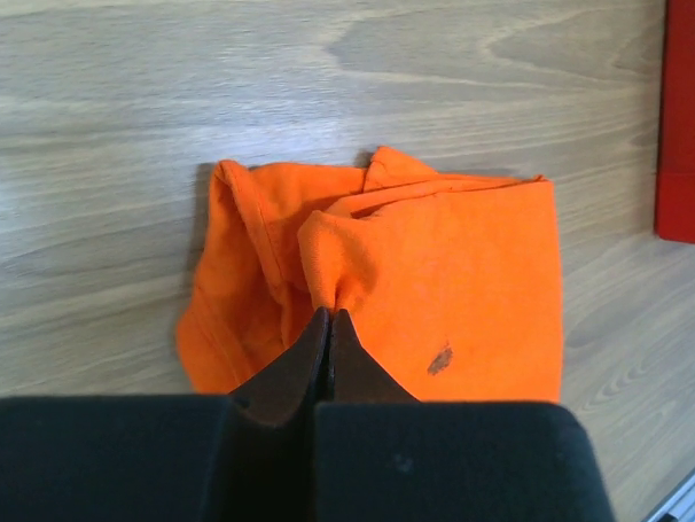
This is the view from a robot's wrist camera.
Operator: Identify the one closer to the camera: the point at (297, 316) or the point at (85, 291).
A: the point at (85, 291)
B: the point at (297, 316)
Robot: A
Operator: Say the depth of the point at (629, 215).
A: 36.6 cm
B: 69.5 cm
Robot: A
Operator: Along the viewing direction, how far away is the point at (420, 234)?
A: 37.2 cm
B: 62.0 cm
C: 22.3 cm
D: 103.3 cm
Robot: C
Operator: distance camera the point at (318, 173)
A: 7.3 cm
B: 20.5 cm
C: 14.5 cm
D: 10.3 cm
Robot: B
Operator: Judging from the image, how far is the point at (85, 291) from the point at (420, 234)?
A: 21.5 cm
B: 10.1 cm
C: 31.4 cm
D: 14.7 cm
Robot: D
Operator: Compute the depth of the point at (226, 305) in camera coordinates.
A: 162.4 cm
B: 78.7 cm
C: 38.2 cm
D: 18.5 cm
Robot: D
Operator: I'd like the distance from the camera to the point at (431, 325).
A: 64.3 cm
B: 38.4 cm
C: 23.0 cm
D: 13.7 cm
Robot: C
